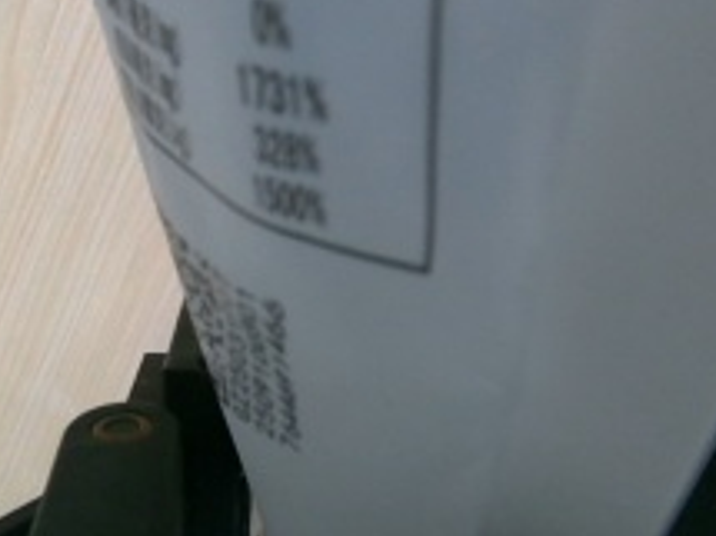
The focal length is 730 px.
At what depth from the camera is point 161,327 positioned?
1.574 ft

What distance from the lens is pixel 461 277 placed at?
0.051 m

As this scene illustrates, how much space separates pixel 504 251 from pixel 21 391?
0.349 meters

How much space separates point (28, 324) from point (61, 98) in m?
0.114

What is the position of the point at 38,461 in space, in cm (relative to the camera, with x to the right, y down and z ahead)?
(-18.5, 11.2, 39.9)

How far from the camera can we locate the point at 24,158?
0.258m

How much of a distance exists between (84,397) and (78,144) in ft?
0.628

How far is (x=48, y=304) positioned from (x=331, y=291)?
311 mm

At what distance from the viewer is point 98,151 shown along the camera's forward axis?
0.995ft

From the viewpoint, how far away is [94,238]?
0.338 meters

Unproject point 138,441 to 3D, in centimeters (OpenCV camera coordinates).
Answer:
(-2.2, 1.7, 7.0)

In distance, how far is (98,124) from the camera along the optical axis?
294 millimetres

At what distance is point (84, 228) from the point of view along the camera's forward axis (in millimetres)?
324

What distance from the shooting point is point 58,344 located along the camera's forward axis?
0.354 m

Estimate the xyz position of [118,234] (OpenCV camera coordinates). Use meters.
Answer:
(-0.123, -0.017, 0.359)

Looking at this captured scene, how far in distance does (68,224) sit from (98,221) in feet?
0.082

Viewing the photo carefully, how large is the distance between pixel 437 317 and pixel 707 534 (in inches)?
1.30

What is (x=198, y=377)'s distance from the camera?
8.6 centimetres
